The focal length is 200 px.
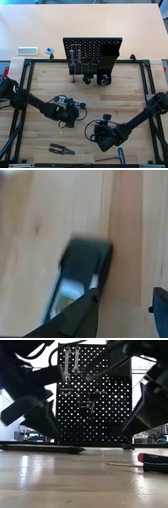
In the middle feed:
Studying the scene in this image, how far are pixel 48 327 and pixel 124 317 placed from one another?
8.9cm

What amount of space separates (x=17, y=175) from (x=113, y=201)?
0.478 feet

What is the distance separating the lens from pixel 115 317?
143mm

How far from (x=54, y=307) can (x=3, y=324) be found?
0.073 metres

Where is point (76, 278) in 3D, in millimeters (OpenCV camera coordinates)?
(-6, 19, 153)

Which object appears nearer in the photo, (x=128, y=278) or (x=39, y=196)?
(x=128, y=278)

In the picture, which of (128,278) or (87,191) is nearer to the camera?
(128,278)

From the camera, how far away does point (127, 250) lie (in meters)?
0.155

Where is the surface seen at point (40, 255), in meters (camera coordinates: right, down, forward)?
(-0.041, 0.001, 0.199)

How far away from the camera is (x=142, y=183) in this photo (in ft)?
0.547

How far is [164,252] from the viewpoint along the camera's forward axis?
5.48 inches

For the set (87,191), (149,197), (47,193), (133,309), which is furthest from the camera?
(47,193)

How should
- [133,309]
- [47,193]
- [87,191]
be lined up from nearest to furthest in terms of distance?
[133,309] < [87,191] < [47,193]

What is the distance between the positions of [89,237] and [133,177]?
0.218ft

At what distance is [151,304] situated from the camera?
133mm

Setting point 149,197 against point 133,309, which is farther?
point 149,197

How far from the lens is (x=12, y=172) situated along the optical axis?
0.267m

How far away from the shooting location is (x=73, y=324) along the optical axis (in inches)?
2.55

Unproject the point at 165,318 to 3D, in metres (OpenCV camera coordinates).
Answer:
(0.036, 0.029, 0.082)

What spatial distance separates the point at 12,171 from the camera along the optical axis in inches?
10.54

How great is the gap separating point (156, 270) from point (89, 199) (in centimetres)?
9.5

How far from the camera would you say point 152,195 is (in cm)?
15.8

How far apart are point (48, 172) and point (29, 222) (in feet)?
0.201
